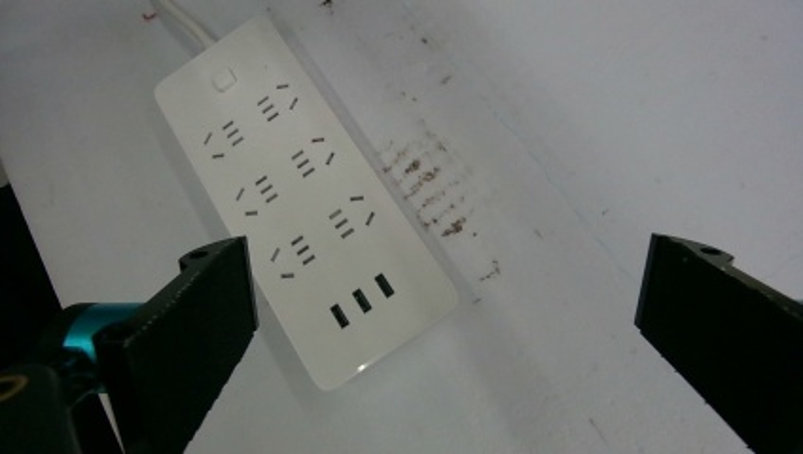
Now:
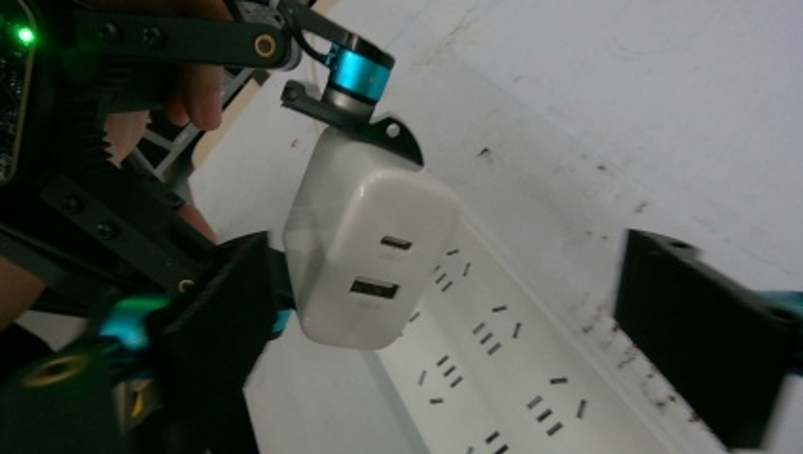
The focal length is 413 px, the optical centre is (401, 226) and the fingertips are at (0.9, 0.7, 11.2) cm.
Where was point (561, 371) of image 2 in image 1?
[360, 192]
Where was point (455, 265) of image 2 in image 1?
[283, 99]
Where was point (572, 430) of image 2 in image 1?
[361, 234]
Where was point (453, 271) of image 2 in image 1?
[281, 103]
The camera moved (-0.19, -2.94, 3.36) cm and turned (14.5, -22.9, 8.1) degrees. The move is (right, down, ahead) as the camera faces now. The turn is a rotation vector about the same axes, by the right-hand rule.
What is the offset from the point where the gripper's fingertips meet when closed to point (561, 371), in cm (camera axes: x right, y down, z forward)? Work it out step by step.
In image 1: (360, 192)
Lens distortion: small
With the camera's turn undone = (360, 192) rotated by (-14.5, 22.9, -8.1) degrees = (533, 293)
Shift in y = 293 - 371 = -78 px
Pixels from centre = 293 - 226 = 67 px
Depth = (focal length * move down - pixels from centre * move ahead) / shift = (413 * (-2.94) - 67 * 3.36) / (-78) = (-1214.22 - 225.12) / (-78) = -1439.34 / (-78) = 18.5 cm
Right of the camera = (x - centre x) * depth / focal length = (561 - 401) * 18.5 / 413 = 7.2 cm
Down from the camera = (y - centre y) * depth / focal length = (371 - 226) * 18.5 / 413 = 6.5 cm
From the fingertips = (right, down, depth) - fingertips = (7.2, 6.5, 18.5) - (0.9, 0.7, 11.2) = (6.3, 5.8, 7.3) cm
Would closing now pinch that exact spot? no
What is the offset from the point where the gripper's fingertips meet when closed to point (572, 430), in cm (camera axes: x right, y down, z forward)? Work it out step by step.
In image 1: (361, 234)
Lens distortion: small
With the camera's turn undone = (361, 234) rotated by (-14.5, 22.9, -8.1) degrees = (542, 339)
Shift in y = 339 - 430 = -91 px
Pixels from centre = 339 - 226 = 113 px
Depth = (focal length * move down - pixels from centre * move ahead) / shift = (413 * (-2.94) - 113 * 3.36) / (-91) = (-1214.22 - 379.68) / (-91) = -1593.9 / (-91) = 17.5 cm
Right of the camera: about 7.4 cm
Down from the camera: about 8.7 cm
From the fingertips = (right, down, depth) - fingertips = (7.4, 8.7, 17.5) - (0.9, 0.7, 11.2) = (6.5, 8.0, 6.3) cm
Would closing now pinch that exact spot? no
